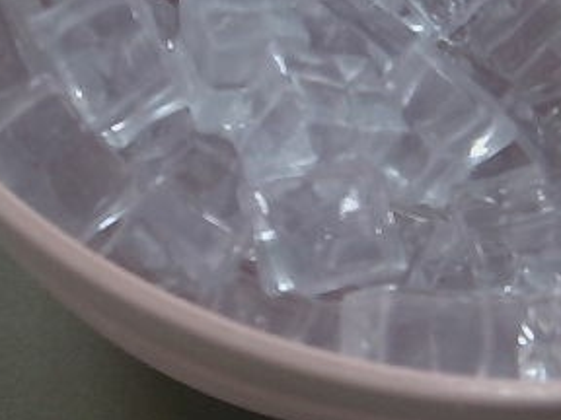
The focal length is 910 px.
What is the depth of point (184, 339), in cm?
12.0
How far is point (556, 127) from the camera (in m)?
0.19
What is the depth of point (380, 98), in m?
0.18
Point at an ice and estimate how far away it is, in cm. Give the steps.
Location: (37, 150)
Opposite edges: (6, 110), (108, 225)
Span in pixels = √((108 − 6)² + (225 − 110)²) = 154 px
True span ≈ 2.6 cm
Depth = focal length × true span ÷ span in pixels = 910 × 2.6 ÷ 154 = 15.4 cm
